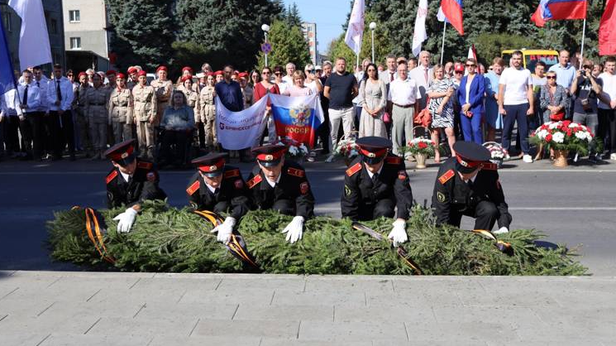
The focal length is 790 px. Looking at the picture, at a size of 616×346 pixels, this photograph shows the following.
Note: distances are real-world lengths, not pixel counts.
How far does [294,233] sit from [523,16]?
156ft

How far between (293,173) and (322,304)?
202 centimetres

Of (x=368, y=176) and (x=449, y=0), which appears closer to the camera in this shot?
(x=368, y=176)

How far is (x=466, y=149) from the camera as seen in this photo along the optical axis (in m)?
7.07

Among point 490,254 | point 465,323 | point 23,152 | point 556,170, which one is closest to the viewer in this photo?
point 465,323

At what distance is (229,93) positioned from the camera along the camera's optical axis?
16346 mm

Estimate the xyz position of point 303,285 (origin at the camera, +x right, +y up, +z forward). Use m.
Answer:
(-0.04, -0.88, 6.17)

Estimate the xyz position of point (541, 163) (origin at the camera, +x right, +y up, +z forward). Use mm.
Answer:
(4410, 180, 15113)

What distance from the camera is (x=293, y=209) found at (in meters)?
7.46

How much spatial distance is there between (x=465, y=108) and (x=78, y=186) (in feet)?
23.5

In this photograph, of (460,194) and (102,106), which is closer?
(460,194)

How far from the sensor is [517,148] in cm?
1666

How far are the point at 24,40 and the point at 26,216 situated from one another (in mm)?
4301

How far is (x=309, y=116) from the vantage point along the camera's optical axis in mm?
16282

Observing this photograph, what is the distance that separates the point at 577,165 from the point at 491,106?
7.76ft

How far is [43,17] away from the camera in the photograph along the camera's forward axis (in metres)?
13.7

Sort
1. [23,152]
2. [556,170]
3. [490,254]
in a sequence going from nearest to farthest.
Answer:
[490,254], [556,170], [23,152]

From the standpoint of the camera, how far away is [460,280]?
20.4 feet

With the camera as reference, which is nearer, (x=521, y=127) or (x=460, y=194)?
(x=460, y=194)

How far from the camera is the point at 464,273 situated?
6522 millimetres

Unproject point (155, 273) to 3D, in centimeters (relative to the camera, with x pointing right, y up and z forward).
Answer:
(-128, -84, 654)

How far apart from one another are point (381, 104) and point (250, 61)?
1870 inches

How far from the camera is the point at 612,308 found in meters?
5.59
